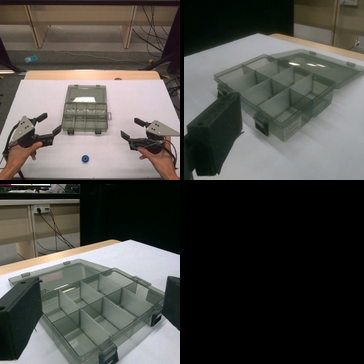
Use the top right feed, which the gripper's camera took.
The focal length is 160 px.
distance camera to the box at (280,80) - 319 millimetres
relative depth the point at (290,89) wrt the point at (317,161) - 66 millimetres
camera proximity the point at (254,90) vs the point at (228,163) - the point at (228,163)
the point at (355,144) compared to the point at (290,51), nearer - the point at (355,144)
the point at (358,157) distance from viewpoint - 204 millimetres
